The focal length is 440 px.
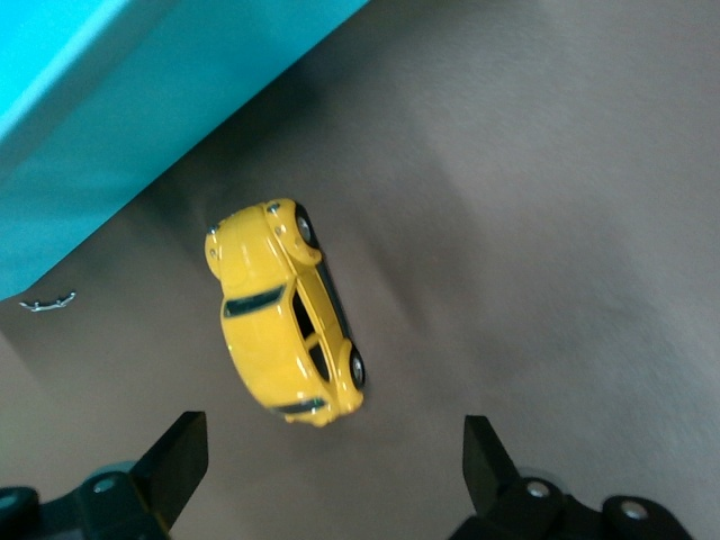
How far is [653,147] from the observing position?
0.158 metres

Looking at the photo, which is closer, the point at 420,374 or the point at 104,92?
the point at 104,92

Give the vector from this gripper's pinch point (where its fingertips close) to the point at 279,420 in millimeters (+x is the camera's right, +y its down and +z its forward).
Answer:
(-35, 15, 68)

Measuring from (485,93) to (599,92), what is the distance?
4.0 cm

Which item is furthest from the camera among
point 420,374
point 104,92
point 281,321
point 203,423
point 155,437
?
point 155,437

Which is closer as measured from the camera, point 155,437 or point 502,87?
point 502,87

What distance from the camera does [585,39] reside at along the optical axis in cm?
15.4

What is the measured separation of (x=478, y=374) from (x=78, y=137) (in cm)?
17.8

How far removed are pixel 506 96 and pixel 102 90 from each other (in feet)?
0.445

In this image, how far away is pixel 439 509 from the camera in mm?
223

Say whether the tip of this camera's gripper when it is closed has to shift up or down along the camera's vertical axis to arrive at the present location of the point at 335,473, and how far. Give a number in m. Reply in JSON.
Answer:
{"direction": "down", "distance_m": 0.044}

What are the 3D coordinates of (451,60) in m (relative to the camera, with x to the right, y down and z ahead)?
(0.034, -0.083, 0.167)

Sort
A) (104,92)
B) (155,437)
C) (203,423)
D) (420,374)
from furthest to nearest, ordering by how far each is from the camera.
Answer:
(155,437), (420,374), (203,423), (104,92)

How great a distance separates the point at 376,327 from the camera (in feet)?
0.672

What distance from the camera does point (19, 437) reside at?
0.288 m

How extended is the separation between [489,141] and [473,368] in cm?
9.9

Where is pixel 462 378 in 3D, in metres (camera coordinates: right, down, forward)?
(0.046, 0.048, 0.201)

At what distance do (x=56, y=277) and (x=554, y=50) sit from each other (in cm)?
27.2

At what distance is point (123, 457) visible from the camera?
0.270m

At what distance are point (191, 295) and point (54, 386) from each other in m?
0.127

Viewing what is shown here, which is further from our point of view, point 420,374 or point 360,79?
point 420,374

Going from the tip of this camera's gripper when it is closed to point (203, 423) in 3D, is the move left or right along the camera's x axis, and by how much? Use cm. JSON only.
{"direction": "left", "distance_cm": 4.5}

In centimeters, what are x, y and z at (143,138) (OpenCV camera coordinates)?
(-8.1, -5.0, 16.0)

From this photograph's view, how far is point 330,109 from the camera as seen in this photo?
7.18 inches

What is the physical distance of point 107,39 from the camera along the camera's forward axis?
0.095 metres

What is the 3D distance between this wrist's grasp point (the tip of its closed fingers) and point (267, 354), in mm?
43

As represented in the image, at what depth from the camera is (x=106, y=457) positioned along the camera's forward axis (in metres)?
0.274
